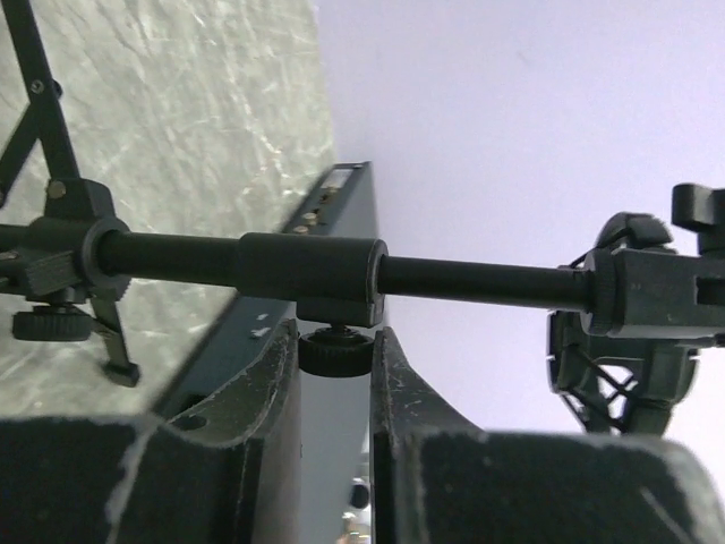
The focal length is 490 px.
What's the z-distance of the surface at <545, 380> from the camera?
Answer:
Approximately 812 mm.
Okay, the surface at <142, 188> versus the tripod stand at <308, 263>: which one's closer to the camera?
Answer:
The tripod stand at <308, 263>, by the look of it.
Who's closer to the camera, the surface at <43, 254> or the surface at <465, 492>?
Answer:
It's the surface at <465, 492>.
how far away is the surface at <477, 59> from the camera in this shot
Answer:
Maybe 503 mm.
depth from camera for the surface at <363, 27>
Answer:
502 mm from the camera.
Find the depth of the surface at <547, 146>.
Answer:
Roughly 548 mm from the viewpoint.
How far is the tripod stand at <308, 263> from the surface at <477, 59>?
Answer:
Roughly 445 mm in a straight line.
